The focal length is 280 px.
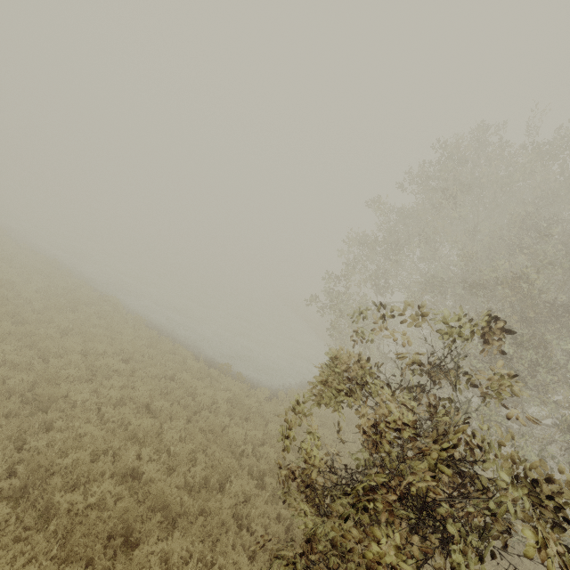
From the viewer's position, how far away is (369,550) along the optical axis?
235 cm

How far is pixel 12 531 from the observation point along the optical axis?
172 inches

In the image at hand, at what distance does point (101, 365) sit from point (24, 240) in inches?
753

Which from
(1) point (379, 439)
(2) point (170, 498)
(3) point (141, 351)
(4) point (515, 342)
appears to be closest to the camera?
(1) point (379, 439)

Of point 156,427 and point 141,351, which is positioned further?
point 141,351

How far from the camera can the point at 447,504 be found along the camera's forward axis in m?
2.75

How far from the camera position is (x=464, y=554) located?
2646mm

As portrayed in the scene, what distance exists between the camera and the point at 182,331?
17.1m

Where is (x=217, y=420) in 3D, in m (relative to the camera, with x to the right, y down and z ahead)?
(-2.19, 4.42, 9.27)

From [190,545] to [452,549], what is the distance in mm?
5207

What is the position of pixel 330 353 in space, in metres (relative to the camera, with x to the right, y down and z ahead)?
(0.76, 1.13, 4.71)

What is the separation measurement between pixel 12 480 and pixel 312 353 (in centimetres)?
2227

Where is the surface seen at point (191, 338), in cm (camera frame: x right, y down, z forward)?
(-545, 313, 1653)

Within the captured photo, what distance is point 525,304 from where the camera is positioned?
8.96 metres

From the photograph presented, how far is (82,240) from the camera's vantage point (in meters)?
31.9

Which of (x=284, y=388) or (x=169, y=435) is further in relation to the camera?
(x=284, y=388)

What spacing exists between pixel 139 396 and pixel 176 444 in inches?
83.8

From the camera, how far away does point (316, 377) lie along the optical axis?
3887mm

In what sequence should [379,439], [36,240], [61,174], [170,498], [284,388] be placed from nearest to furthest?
1. [379,439]
2. [170,498]
3. [284,388]
4. [36,240]
5. [61,174]

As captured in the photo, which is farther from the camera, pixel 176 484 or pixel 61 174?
pixel 61 174

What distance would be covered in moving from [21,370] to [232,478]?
6538 millimetres
